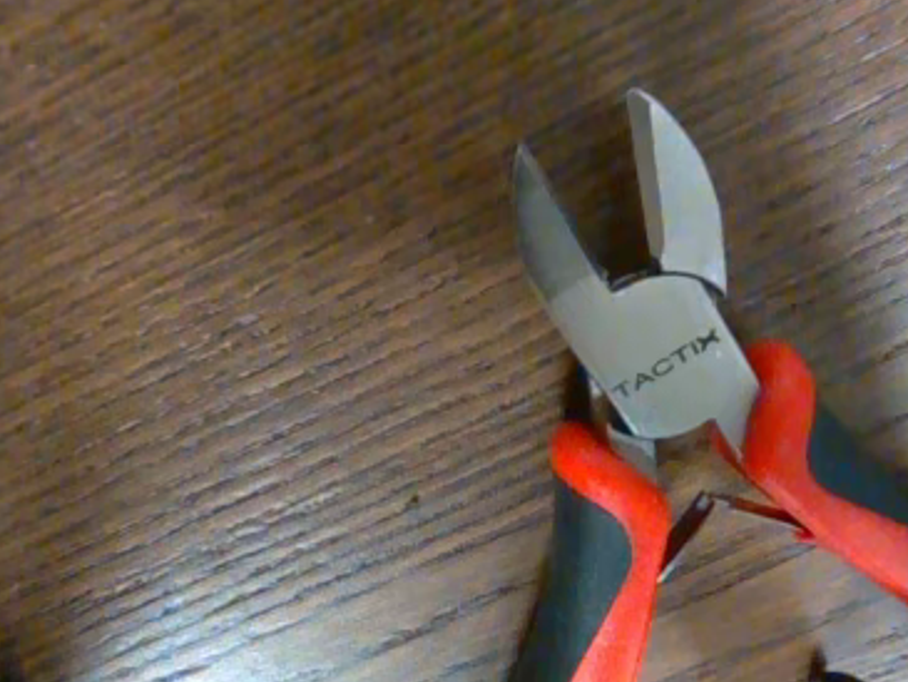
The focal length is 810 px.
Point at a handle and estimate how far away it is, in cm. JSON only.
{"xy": [575, 673], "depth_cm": 8.2}
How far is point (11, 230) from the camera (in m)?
0.079
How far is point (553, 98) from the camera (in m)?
0.074
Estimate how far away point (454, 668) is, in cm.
9.5
